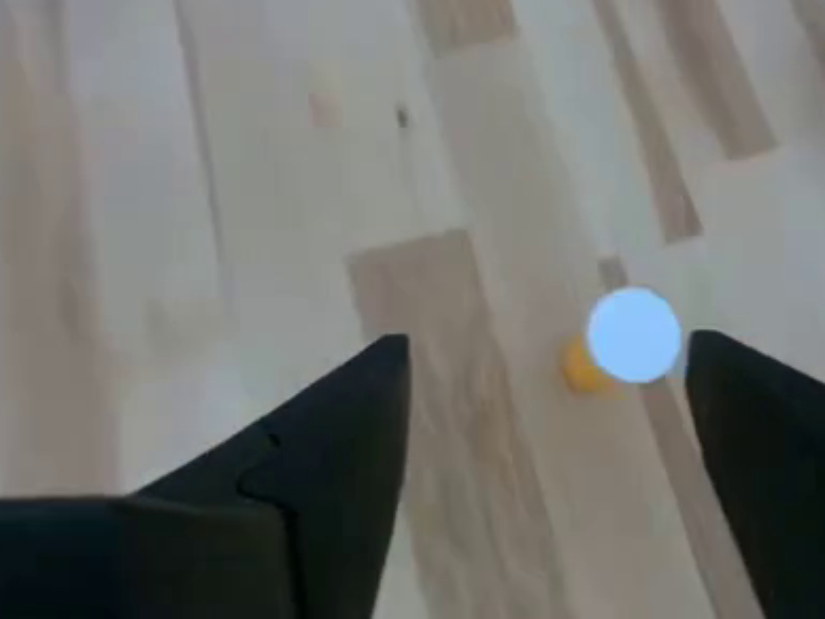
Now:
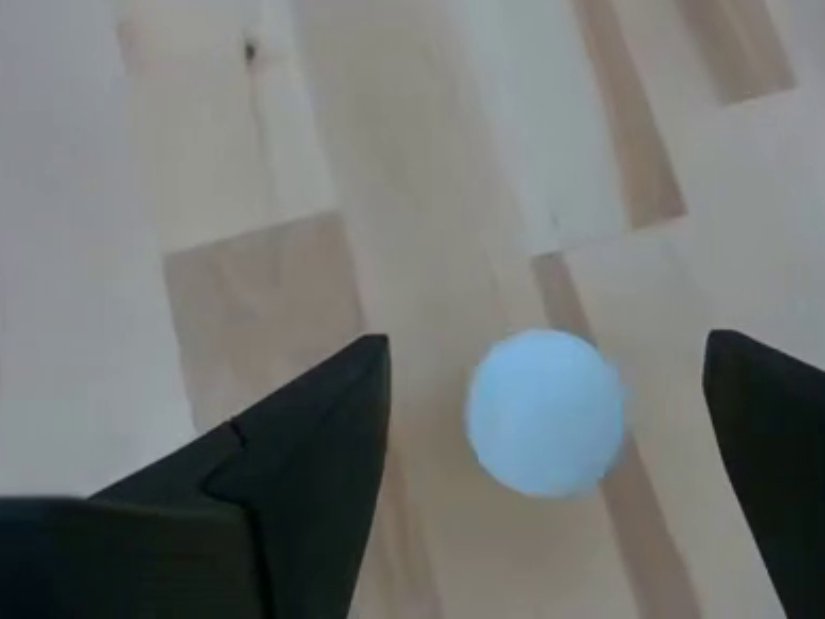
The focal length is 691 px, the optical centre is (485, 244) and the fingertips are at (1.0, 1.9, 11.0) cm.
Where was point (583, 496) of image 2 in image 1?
[641, 430]
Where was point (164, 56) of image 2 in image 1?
[343, 120]
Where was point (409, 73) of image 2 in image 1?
[511, 134]
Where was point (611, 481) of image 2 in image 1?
[659, 422]
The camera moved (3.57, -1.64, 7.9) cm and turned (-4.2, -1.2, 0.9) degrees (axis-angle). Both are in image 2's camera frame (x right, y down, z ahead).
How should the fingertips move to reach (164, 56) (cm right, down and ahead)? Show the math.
Match in image 1: (343, 120)
Lens distortion: small
Without the rotation = (343, 120) rotated by (4.2, 1.2, -0.9) degrees = (354, 70)
Parallax in x = 354 - 164 = 190 px
Pixels from centre = 354 - 485 = -131 px
Depth = (focal length · move right - pixels from centre · move ahead) / parallax = (691 · 3.57 - (-131) · 7.9) / 190 = (2466.87 - (-1034.9)) / 190 = 3501.77 / 190 = 18.4 cm
Right of the camera = (x - centre x) · depth / focal length = (164 - 485) · 18.4 / 691 = -8.5 cm
Down from the camera = (y - centre y) · depth / focal length = (56 - 244) · 18.4 / 691 = -5.0 cm
Offset = (right, down, depth) - fingertips = (-8.5, -5.0, 18.4) - (1.0, 1.9, 11.0) = (-9.5, -6.9, 7.4) cm
Between the fingers? no
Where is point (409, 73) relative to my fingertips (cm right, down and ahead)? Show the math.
Match in image 1: (511, 134)
Lens distortion: small
Without the rotation = (511, 134) rotated by (4.2, 1.2, -0.9) degrees = (524, 81)
Parallax in x = 524 - 409 = 115 px
Pixels from centre = 524 - 485 = 39 px
Depth = (focal length · move right - pixels from centre · move ahead) / parallax = (691 · 3.57 - 39 · 7.9) / 115 = (2466.87 - 308.1) / 115 = 2158.77 / 115 = 18.8 cm
Right of the camera = (x - centre x) · depth / focal length = (409 - 485) · 18.8 / 691 = -2.1 cm
Down from the camera = (y - centre y) · depth / focal length = (73 - 244) · 18.8 / 691 = -4.7 cm
Offset = (right, down, depth) - fingertips = (-2.1, -4.7, 18.8) - (1.0, 1.9, 11.0) = (-3.1, -6.6, 7.8) cm
Between the fingers? no
